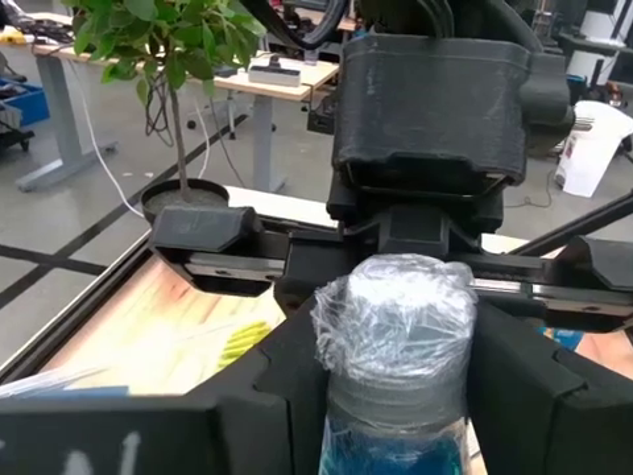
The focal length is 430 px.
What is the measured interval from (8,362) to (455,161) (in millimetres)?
532

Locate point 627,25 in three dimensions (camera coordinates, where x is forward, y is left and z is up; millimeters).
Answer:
(3454, -2699, 1845)

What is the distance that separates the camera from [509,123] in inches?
3.97

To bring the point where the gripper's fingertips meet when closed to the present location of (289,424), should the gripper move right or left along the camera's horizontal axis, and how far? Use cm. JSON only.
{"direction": "left", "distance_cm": 2.4}

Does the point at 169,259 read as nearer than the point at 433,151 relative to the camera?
No

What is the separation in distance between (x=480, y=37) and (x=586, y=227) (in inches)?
20.75

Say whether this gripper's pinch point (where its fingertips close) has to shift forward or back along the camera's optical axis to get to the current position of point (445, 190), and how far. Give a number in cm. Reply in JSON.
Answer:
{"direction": "forward", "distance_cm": 2.5}

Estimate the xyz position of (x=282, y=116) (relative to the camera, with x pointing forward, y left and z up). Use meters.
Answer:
(3.858, 0.289, 1.074)

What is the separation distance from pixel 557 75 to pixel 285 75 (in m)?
1.847

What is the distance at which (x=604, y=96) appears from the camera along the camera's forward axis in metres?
3.401

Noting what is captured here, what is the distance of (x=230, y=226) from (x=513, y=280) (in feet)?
0.331

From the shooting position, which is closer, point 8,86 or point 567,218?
point 567,218

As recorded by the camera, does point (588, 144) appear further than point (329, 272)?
Yes

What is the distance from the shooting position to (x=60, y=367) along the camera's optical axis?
48.7 cm

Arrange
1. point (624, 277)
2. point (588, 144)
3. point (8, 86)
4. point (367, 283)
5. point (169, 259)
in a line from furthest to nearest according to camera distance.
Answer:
point (8, 86) > point (588, 144) > point (169, 259) > point (624, 277) > point (367, 283)

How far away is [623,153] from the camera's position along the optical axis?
3.531m

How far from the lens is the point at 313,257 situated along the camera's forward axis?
0.486ft

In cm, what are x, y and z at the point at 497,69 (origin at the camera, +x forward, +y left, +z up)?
(10.0, -4.4, 4.1)

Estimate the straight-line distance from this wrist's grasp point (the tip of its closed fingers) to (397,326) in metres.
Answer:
0.026

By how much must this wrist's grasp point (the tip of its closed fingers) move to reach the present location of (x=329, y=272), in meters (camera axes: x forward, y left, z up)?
(0.036, 0.016, 0.008)

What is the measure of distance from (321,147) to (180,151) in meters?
2.846

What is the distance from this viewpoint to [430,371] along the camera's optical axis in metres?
0.081

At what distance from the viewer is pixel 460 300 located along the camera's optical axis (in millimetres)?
85

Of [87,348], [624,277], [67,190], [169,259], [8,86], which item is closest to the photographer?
[624,277]

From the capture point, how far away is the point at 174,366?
0.496 meters

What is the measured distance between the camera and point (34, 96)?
306.8 cm
